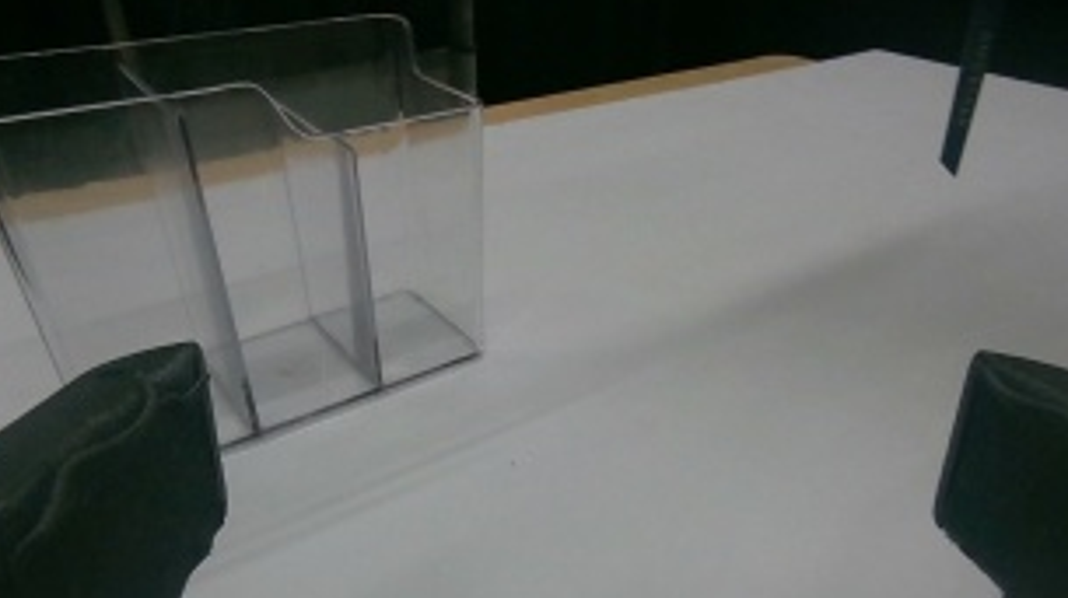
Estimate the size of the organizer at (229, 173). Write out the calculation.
True size ≈ 12.6 cm
Edge pixels: (11, 261), (477, 209)
Size in the image = sqrt((477 - 11)^2 + (261 - 209)^2) = 469 px
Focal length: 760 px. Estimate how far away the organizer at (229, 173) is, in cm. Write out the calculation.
Depth = focal length * true size / size in the image = 760 * 12.6 / 469 = 20.4 cm
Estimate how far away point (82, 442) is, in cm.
6.8
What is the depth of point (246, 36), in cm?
22.8
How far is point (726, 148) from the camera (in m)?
0.460
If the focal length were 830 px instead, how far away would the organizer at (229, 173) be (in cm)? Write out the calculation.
Depth = focal length * true size / size in the image = 830 * 12.6 / 469 = 22.3 cm
